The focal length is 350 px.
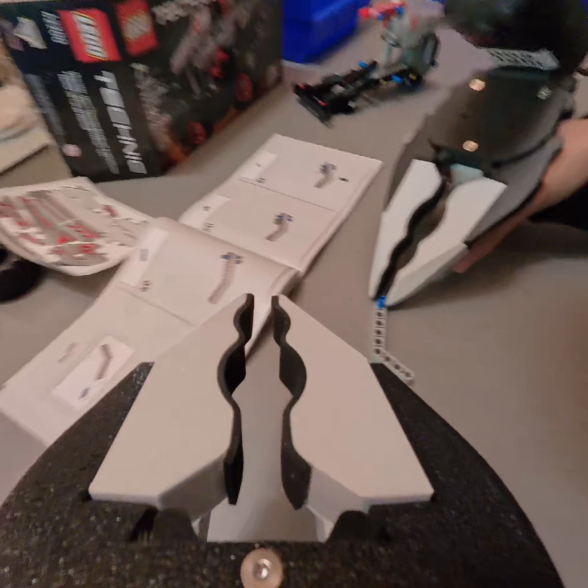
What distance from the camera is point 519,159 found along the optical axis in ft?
0.770

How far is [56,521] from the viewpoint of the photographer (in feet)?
0.170

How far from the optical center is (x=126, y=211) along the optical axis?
33.1cm

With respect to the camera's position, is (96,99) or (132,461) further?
(96,99)

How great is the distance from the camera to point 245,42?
0.422m

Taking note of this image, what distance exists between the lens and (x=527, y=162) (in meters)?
0.232

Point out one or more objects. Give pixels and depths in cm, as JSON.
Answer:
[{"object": "part-built model", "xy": [374, 74], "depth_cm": 46.8}]

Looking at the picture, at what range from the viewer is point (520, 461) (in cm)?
20.3

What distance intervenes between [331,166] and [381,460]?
36.5 cm

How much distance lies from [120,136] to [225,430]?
0.349 m

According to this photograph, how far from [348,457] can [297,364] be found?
33mm

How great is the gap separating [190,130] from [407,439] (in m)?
0.398

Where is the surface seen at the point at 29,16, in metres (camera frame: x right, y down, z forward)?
(-0.194, -0.200, 0.263)

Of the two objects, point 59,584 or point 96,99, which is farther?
point 96,99

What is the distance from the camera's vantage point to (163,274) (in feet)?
0.857

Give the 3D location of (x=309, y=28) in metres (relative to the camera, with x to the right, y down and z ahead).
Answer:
(0.016, -0.353, 0.520)

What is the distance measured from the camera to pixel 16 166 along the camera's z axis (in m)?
0.377
